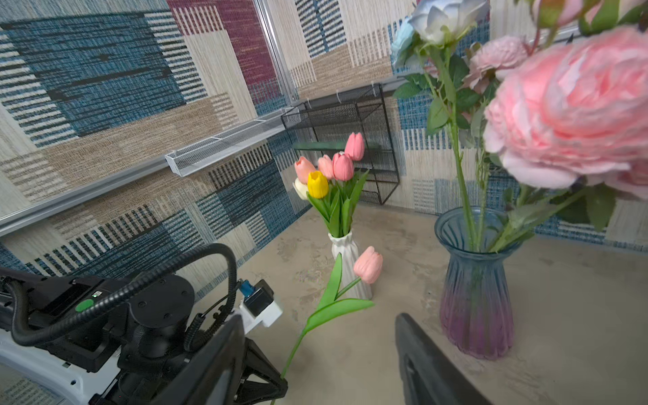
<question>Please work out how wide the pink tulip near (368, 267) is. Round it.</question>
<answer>0.04 m</answer>
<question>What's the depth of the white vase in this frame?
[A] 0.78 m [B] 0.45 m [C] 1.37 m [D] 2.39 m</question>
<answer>[B]</answer>
